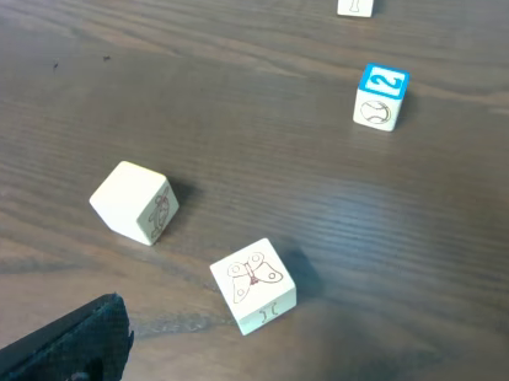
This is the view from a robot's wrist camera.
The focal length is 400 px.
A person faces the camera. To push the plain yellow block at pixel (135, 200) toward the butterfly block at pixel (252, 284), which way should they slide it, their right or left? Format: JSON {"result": "left"}
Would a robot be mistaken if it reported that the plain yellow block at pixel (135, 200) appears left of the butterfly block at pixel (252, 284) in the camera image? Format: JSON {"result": "no"}
